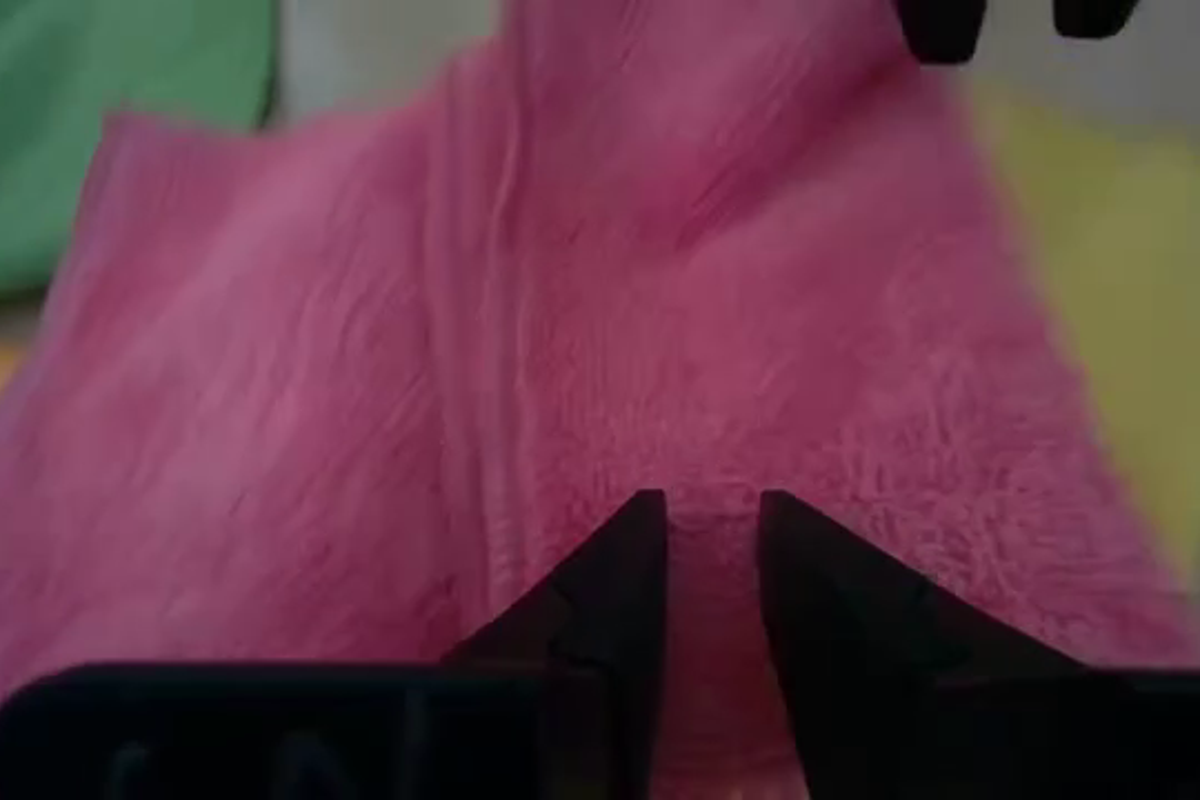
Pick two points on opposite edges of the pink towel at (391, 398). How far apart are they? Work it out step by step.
Actual span ≈ 18.6 cm
Endpoints: (3, 398), (1081, 398)
Span in the image = 1081 - 3 = 1078 px
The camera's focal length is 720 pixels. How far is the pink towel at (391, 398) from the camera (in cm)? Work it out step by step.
Distance = focal length * actual span / span in the image = 720 * 18.6 / 1078 = 12.4 cm
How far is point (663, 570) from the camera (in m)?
0.092
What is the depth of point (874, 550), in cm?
8.4
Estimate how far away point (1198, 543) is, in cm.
12.3
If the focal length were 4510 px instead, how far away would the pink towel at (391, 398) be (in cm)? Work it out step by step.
Distance = focal length * actual span / span in the image = 4510 * 18.6 / 1078 = 77.8 cm
